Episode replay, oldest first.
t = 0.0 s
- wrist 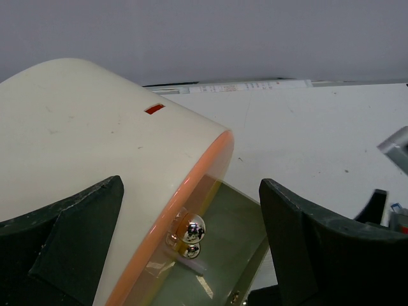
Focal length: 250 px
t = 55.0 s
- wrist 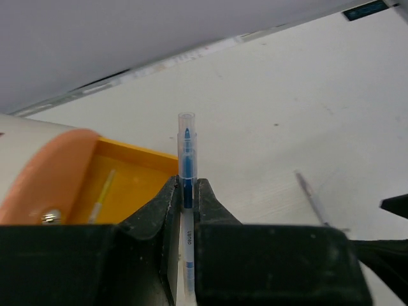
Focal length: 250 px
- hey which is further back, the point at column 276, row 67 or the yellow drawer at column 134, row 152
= point at column 276, row 67
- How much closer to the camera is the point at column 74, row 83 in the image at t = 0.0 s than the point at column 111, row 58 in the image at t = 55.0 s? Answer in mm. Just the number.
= 341
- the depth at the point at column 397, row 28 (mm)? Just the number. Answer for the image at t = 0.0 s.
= 520
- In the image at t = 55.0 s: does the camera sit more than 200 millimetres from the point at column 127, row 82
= yes
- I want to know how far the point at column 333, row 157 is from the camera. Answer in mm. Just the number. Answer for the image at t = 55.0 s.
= 460
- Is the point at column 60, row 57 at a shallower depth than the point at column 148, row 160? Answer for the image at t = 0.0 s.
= no
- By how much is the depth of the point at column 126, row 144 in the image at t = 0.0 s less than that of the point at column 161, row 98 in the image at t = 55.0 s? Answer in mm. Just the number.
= 363
